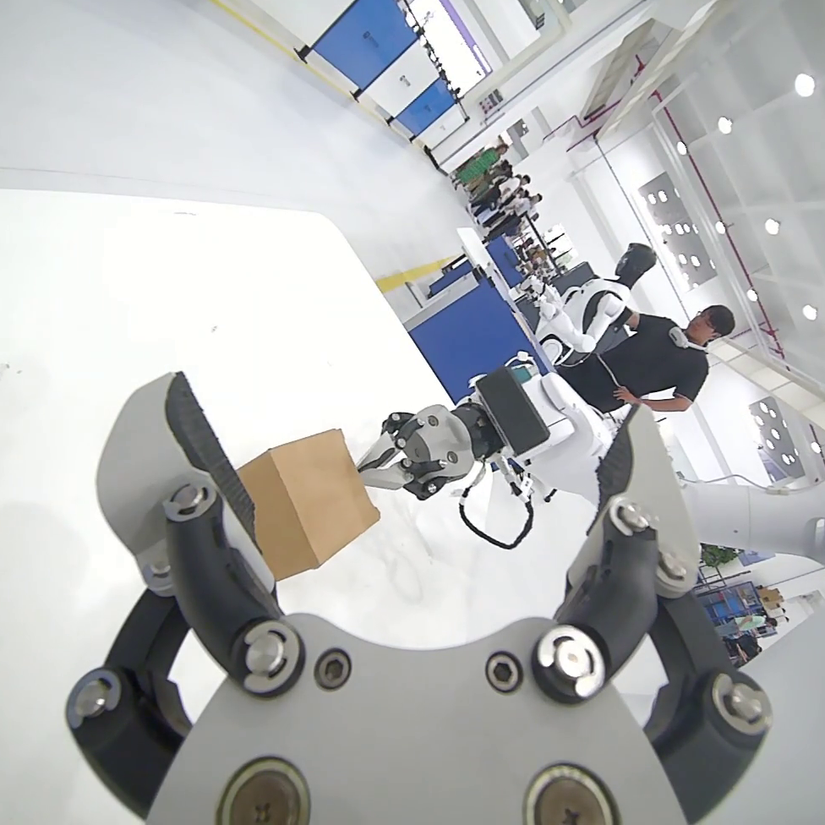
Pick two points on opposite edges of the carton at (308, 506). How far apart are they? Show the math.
True size ~ 8.3 cm
Endpoints: (280, 445), (332, 557)
Apparent size = sqrt((332 - 280)**2 + (557 - 445)**2) = 123 px
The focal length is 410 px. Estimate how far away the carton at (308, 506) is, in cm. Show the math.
Depth = focal length * true size / apparent size = 410 * 8.3 / 123 = 27.7 cm
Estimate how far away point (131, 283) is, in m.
0.330
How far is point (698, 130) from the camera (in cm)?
593.9
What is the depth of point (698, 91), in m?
5.565
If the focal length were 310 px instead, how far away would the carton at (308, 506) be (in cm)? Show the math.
Depth = focal length * true size / apparent size = 310 * 8.3 / 123 = 20.9 cm
